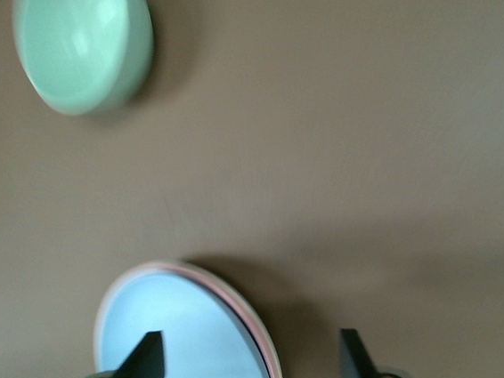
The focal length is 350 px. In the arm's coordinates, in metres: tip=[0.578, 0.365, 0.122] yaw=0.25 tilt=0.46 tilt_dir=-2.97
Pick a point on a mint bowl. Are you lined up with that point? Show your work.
Mint bowl: pixel (81, 53)
Where the gripper would land: (322, 282)
Offset right in the image ~ -0.239 m
Offset up in the image ~ 0.205 m
Image right, in the arm's axes = (cos(yaw), sin(yaw)) = (cos(0.25), sin(0.25)) = (0.969, 0.247)
Image up, in the arm's axes = (-sin(yaw), cos(yaw)) = (-0.247, 0.969)
Move = offset right * image right + offset up * image up = -0.239 * (0.969, 0.247) + 0.205 * (-0.247, 0.969) = (-0.282, 0.140) m
Target = tip + move = (0.578, 0.365) + (-0.282, 0.140) = (0.296, 0.505) m
Length of the move = sqrt((-0.282)**2 + 0.140**2) = 0.315 m
Lined up (within 0.02 m)? 0.315 >= 0.02, so no
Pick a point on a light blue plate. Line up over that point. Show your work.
Light blue plate: pixel (180, 355)
Where the gripper would land: (322, 282)
Offset right in the image ~ -0.112 m
Offset up in the image ~ -0.065 m
Image right, in the arm's axes = (cos(yaw), sin(yaw)) = (cos(0.25), sin(0.25)) = (0.969, 0.247)
Image up, in the arm's axes = (-sin(yaw), cos(yaw)) = (-0.247, 0.969)
Move = offset right * image right + offset up * image up = -0.112 * (0.969, 0.247) + (-0.065) * (-0.247, 0.969) = (-0.092, -0.091) m
Target = tip + move = (0.578, 0.365) + (-0.092, -0.091) = (0.486, 0.274) m
Length of the move = sqrt((-0.092)**2 + (-0.091)**2) = 0.129 m
Lined up before moving (within 0.02 m)? 0.129 >= 0.02, so no
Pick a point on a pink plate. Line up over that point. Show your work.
Pink plate: pixel (254, 325)
Where the gripper would land: (322, 282)
Offset right in the image ~ -0.045 m
Offset up in the image ~ -0.032 m
Image right, in the arm's axes = (cos(yaw), sin(yaw)) = (cos(0.25), sin(0.25)) = (0.969, 0.247)
Image up, in the arm's axes = (-sin(yaw), cos(yaw)) = (-0.247, 0.969)
Move = offset right * image right + offset up * image up = -0.045 * (0.969, 0.247) + (-0.032) * (-0.247, 0.969) = (-0.036, -0.042) m
Target = tip + move = (0.578, 0.365) + (-0.036, -0.042) = (0.542, 0.323) m
Length of the move = sqrt((-0.036)**2 + (-0.042)**2) = 0.055 m
Lined up before moving (within 0.02 m)? 0.055 >= 0.02, so no
